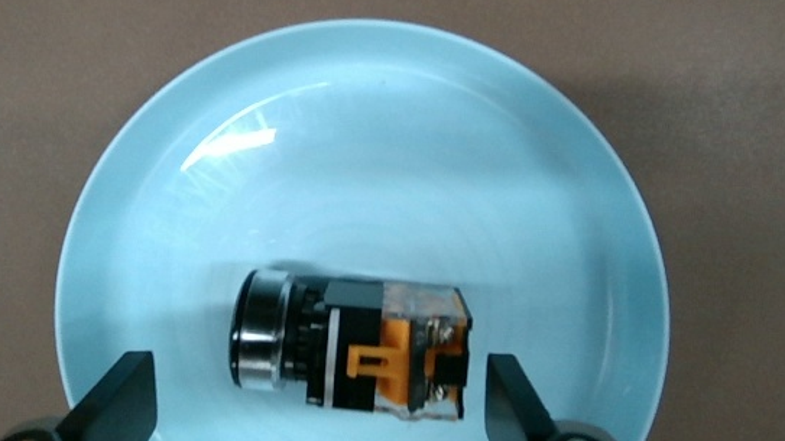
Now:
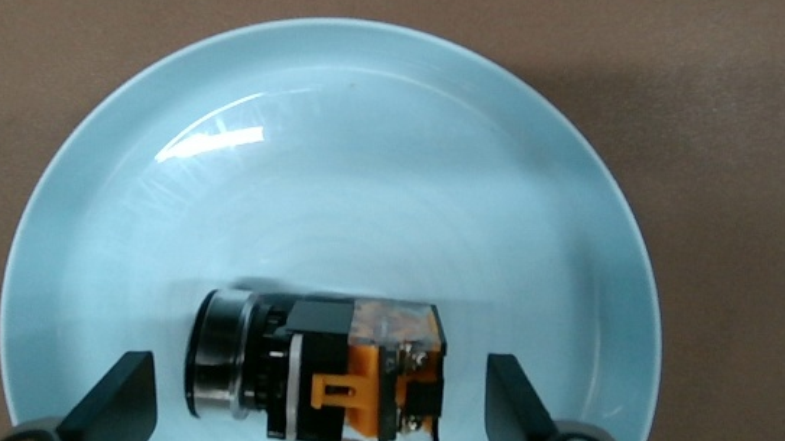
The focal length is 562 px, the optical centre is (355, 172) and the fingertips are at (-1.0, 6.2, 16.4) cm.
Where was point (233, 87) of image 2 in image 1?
[272, 83]
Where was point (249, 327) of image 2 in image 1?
[288, 303]
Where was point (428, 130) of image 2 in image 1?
[455, 126]
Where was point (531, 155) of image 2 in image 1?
[552, 152]
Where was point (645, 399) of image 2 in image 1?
[653, 379]
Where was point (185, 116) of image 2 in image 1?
[228, 109]
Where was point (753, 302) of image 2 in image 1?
[756, 290]
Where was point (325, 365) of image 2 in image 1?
[360, 337]
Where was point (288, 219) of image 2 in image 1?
[322, 206]
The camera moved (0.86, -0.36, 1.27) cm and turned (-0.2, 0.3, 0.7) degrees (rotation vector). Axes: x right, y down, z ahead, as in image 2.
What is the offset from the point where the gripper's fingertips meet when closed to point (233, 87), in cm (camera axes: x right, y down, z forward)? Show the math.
Match in image 1: (272, 83)
Lens distortion: small
Without the rotation = (272, 83) rotated by (0.2, -0.3, -0.7) degrees = (268, 82)
Disparity in x = 268 - 233 = 35 px
Pixels from centre = 268 - 355 = -87 px
Depth = (focal length * move right - pixels from centre * move ahead) / disparity = (562 * 0.86 - (-87) * 1.27) / 35 = (483.32 - (-110.49)) / 35 = 593.81 / 35 = 17.0 cm
Right of the camera = (x - centre x) * depth / focal length = (233 - 355) * 17.0 / 562 = -3.7 cm
Down from the camera = (y - centre y) * depth / focal length = (87 - 172) * 17.0 / 562 = -2.6 cm
Offset = (right, down, depth) - fingertips = (-3.7, -2.6, 17.0) - (-1.0, 6.2, 16.4) = (-2.7, -8.8, 0.6) cm
Between the fingers? no
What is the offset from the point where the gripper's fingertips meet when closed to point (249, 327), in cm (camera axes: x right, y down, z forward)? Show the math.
Match in image 1: (288, 303)
Lens distortion: small
Without the rotation = (288, 303) rotated by (0.2, -0.3, -0.7) degrees = (287, 302)
Disparity in x = 287 - 249 = 38 px
Pixels from centre = 287 - 355 = -68 px
Depth = (focal length * move right - pixels from centre * move ahead) / disparity = (562 * 0.86 - (-68) * 1.27) / 38 = (483.32 - (-86.36)) / 38 = 569.68 / 38 = 15.0 cm
Right of the camera = (x - centre x) * depth / focal length = (249 - 355) * 15.0 / 562 = -2.8 cm
Down from the camera = (y - centre y) * depth / focal length = (327 - 172) * 15.0 / 562 = 4.1 cm
Offset = (right, down, depth) - fingertips = (-2.8, 4.1, 15.0) - (-1.0, 6.2, 16.4) = (-1.8, -2.1, -1.4) cm
Between the fingers? no
